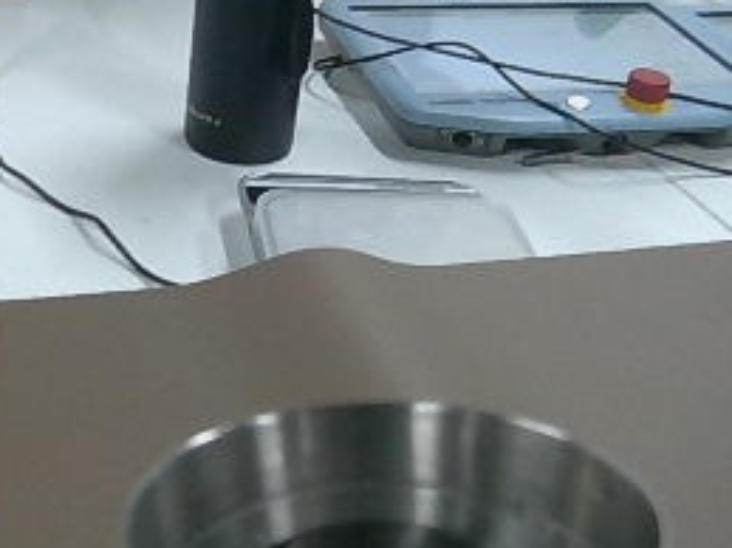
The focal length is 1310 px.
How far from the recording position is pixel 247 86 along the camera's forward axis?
0.789m

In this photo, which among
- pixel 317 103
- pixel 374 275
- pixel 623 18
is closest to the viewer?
pixel 374 275

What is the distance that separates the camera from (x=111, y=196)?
0.756 m

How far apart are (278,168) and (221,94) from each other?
0.194 feet

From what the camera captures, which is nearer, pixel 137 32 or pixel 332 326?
pixel 332 326

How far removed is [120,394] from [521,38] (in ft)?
2.103

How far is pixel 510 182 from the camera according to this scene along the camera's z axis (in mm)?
846

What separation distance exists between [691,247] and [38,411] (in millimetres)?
294

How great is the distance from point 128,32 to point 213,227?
299 mm

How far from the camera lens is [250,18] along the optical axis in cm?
76.7

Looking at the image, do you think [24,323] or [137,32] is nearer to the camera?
[24,323]

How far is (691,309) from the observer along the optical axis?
525mm

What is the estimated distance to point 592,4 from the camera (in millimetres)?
1082

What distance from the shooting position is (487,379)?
45.9 centimetres

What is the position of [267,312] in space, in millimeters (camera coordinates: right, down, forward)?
(-36, 14, 470)

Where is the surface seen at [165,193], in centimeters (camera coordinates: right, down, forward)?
(-11.8, -4.8, 76.9)

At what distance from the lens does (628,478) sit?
174 mm

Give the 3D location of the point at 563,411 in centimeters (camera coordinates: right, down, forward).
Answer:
(6.7, 4.6, 45.1)

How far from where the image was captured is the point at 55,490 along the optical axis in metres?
0.379

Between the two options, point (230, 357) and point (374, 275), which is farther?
point (374, 275)

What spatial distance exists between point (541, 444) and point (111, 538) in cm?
20.9

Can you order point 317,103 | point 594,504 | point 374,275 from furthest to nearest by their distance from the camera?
point 317,103 → point 374,275 → point 594,504

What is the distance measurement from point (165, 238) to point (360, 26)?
318 mm
